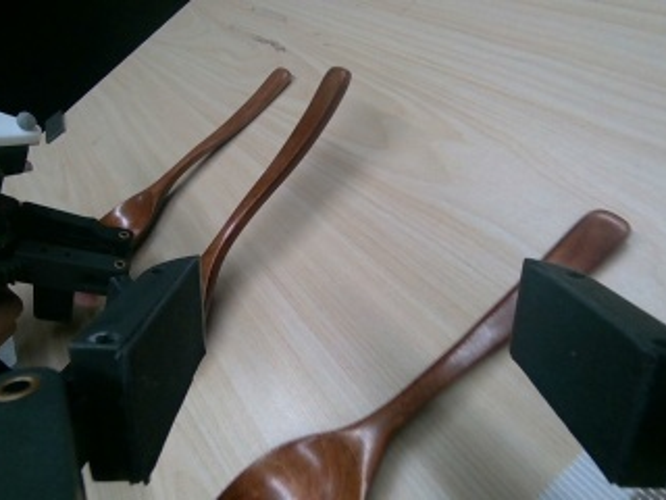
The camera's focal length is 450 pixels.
### Distance of point (471, 405) relative to point (244, 398)? Measure in inches.
3.5 inches

### Need the closer of point (402, 434) and point (352, 251) to the camera.
Point (402, 434)

### distance from camera to point (244, 398)? Measure in inches.
7.3 inches

